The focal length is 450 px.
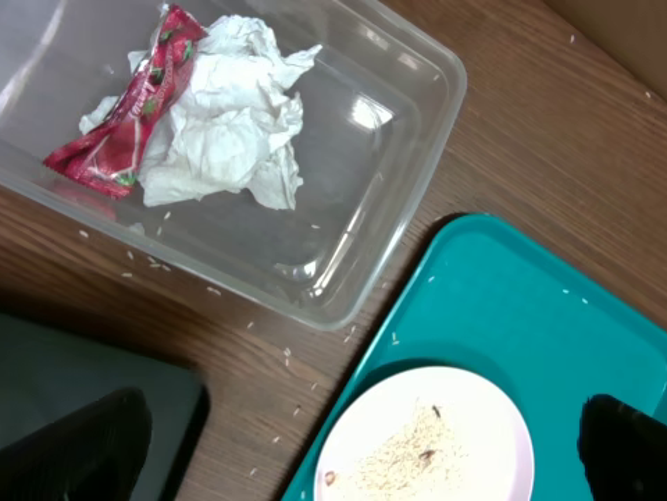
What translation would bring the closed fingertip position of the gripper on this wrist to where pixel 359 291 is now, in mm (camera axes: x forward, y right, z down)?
(166, 9, -10)

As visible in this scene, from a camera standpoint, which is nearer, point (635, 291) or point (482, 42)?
point (482, 42)

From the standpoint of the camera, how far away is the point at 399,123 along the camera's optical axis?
1.199ft

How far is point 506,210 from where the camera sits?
1.274 ft

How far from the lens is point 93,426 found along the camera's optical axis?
80mm

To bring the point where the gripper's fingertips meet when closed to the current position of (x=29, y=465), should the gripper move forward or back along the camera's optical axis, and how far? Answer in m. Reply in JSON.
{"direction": "back", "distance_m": 0.029}

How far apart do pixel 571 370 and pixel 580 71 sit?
275 mm

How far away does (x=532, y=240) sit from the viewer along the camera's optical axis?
1.287 ft

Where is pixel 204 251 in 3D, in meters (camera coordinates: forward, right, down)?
(0.346, -0.095, 0.001)

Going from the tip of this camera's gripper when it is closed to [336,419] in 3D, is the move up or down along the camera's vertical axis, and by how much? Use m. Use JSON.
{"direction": "down", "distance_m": 0.101}

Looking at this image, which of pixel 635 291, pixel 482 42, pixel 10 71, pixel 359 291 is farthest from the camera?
pixel 635 291

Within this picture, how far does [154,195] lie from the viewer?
1.045 ft

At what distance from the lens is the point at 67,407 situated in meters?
0.333

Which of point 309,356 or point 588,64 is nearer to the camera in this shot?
point 309,356

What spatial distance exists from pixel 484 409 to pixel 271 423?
178mm

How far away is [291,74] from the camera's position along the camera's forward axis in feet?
1.075

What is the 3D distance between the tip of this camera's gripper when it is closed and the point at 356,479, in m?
0.309

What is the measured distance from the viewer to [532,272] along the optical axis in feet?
1.280

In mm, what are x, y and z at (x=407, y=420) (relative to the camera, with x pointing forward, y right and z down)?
(368, 62, 141)

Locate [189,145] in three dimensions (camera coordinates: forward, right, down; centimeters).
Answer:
(30.6, -9.4, -6.9)

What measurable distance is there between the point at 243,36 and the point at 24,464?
1.033 ft

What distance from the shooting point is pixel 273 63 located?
32.4cm

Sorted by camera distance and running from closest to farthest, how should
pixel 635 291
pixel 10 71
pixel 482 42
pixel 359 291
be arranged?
pixel 359 291 → pixel 10 71 → pixel 482 42 → pixel 635 291

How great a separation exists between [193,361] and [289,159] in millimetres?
169

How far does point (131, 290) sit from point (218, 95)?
15.5 cm

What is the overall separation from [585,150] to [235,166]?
1.028ft
